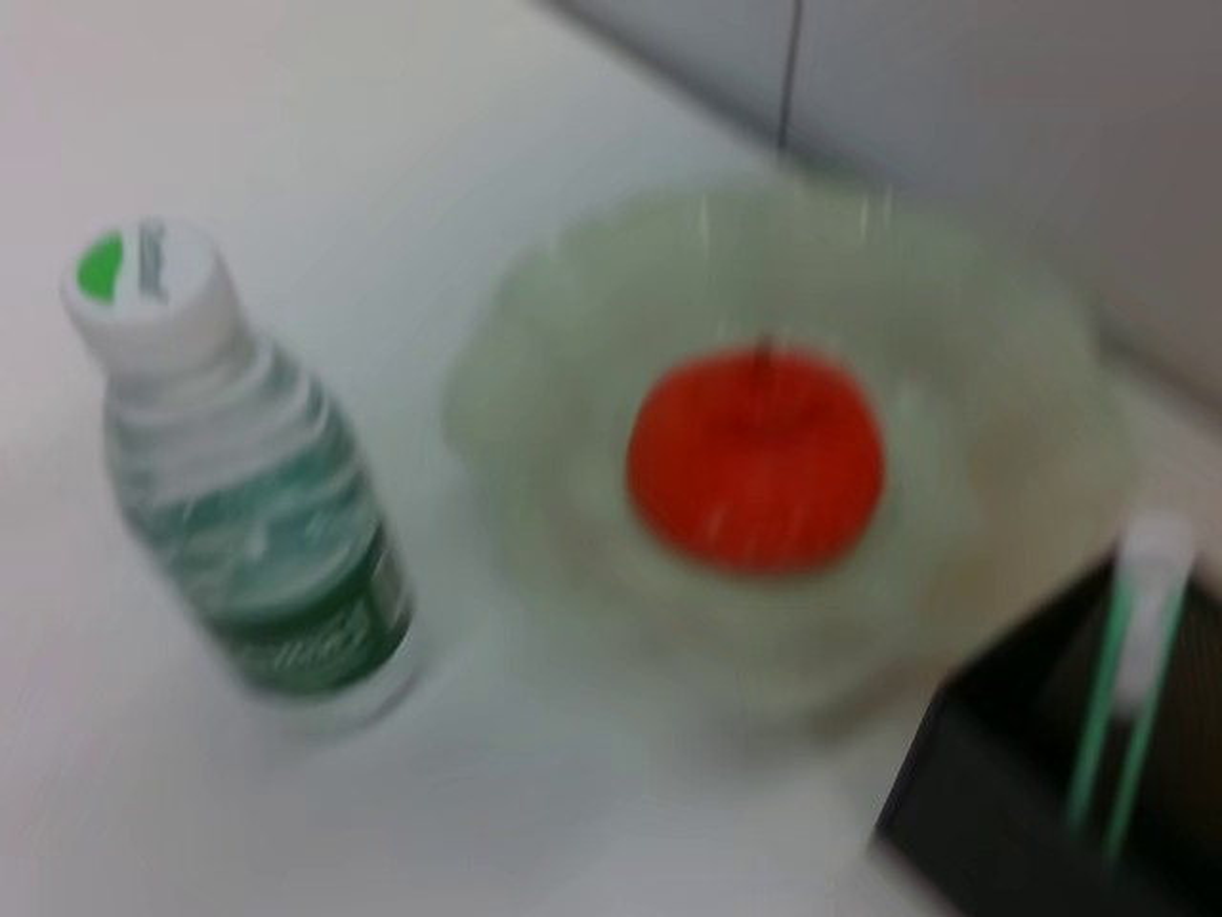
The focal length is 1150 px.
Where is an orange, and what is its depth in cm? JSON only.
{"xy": [755, 457], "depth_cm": 35.7}
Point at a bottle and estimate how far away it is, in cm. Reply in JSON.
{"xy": [251, 537], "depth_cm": 27.5}
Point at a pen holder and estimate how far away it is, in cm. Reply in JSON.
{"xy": [1032, 824], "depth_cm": 24.8}
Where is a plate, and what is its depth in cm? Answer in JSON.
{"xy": [575, 287], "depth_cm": 41.7}
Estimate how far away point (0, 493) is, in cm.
41.8
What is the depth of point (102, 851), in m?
0.340
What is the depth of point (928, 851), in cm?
30.4
